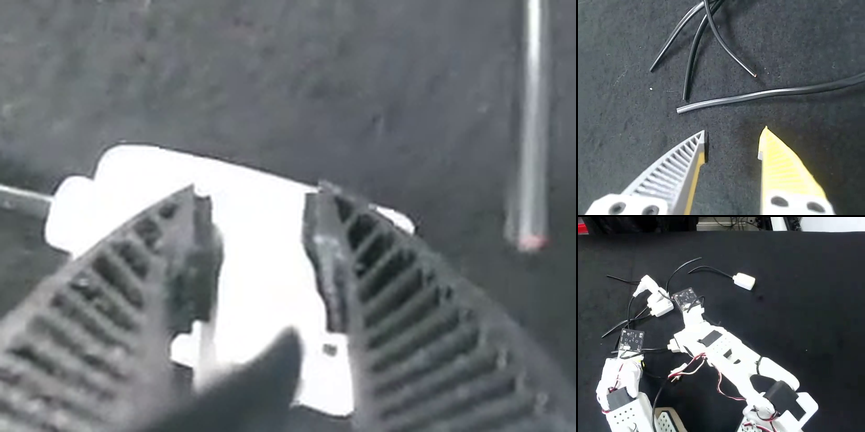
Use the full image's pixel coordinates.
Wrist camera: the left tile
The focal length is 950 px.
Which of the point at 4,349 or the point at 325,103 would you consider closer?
the point at 4,349

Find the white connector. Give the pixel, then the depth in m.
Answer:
[114,179], 0.145 m

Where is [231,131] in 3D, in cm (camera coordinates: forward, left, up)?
(15.7, 0.9, 1.4)

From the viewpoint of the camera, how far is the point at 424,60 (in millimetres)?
150

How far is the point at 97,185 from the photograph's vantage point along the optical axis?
145 millimetres

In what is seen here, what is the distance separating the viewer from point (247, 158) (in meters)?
0.157

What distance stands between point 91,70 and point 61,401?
0.261ft

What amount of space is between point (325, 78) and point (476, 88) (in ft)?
0.080

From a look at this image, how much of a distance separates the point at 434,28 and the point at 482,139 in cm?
1.9

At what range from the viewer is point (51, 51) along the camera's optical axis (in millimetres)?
162

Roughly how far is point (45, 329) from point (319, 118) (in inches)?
2.59

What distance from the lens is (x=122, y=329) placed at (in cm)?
10.3

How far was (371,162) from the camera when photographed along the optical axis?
0.152 m

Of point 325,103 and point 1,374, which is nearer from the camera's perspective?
point 1,374

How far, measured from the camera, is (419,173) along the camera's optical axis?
0.151 m

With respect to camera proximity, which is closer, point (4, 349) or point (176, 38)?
point (4, 349)

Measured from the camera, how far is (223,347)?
118 millimetres

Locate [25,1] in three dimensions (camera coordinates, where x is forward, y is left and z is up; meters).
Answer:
(0.163, 0.045, 0.037)
